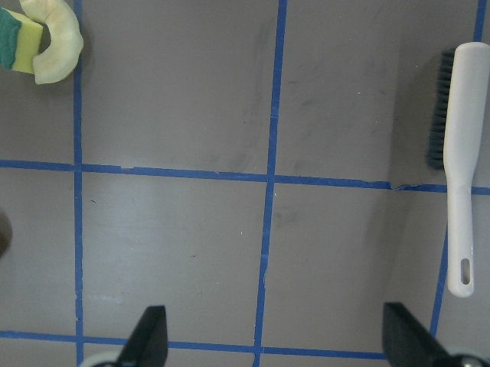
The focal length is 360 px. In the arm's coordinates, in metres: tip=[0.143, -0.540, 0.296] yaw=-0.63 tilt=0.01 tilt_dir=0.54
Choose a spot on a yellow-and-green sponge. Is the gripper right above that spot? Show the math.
Yellow-and-green sponge: pixel (17, 40)
Where the gripper would land: (256, 208)
Gap right in the image ≈ -0.260 m
Gap up in the image ≈ 0.203 m
Image right, in the arm's axes = (cos(yaw), sin(yaw)) = (cos(-0.63), sin(-0.63)) = (0.808, -0.589)
Image up, in the arm's axes = (-sin(yaw), cos(yaw)) = (0.589, 0.808)
Move = gap right * image right + gap up * image up = -0.260 * (0.808, -0.589) + 0.203 * (0.589, 0.808) = (-0.091, 0.317) m
Target = tip + move = (0.143, -0.540) + (-0.091, 0.317) = (0.052, -0.223) m
Distance to move = sqrt((-0.091)^2 + 0.317^2) = 0.330 m
Lined up (within 0.02 m)? 0.330 >= 0.02, so no
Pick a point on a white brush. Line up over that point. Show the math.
White brush: pixel (464, 153)
Where the gripper would land: (256, 208)
Gap right in the image ≈ 0.226 m
Gap up in the image ≈ 0.065 m
Image right, in the arm's axes = (cos(yaw), sin(yaw)) = (cos(-0.63), sin(-0.63)) = (0.808, -0.589)
Image up, in the arm's axes = (-sin(yaw), cos(yaw)) = (0.589, 0.808)
Move = gap right * image right + gap up * image up = 0.226 * (0.808, -0.589) + 0.065 * (0.589, 0.808) = (0.221, -0.081) m
Target = tip + move = (0.143, -0.540) + (0.221, -0.081) = (0.364, -0.621) m
Distance to move = sqrt(0.221^2 + (-0.081)^2) = 0.235 m
Lined up already (within 0.02 m)? 0.235 >= 0.02, so no
